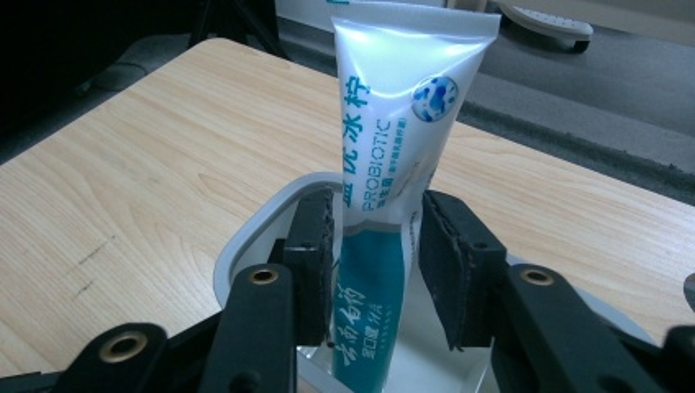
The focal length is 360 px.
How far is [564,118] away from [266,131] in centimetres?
124.9

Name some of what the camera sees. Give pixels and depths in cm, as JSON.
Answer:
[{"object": "grey cup", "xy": [248, 246], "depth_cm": 14.6}]

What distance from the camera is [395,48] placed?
0.094 meters

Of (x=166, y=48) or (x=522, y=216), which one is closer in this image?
(x=522, y=216)

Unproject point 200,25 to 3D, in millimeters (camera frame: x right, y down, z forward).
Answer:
(-518, -609, 1258)

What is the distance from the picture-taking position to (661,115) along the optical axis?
1.249m

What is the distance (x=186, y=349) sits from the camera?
61mm

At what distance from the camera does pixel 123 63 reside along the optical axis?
1453mm

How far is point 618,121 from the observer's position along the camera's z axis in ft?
4.038

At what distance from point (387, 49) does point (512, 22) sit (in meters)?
1.890

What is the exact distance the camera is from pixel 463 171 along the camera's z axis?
31.3 cm

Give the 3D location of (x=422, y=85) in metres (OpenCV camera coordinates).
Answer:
(0.020, -0.029, 0.093)

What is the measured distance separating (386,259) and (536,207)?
22.5 cm

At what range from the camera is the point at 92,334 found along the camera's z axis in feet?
0.746

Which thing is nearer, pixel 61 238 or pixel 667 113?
pixel 61 238

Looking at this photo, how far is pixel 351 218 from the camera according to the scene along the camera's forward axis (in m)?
0.096

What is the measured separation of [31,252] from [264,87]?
0.249 meters

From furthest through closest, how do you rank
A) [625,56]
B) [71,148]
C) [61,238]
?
[625,56] > [71,148] > [61,238]
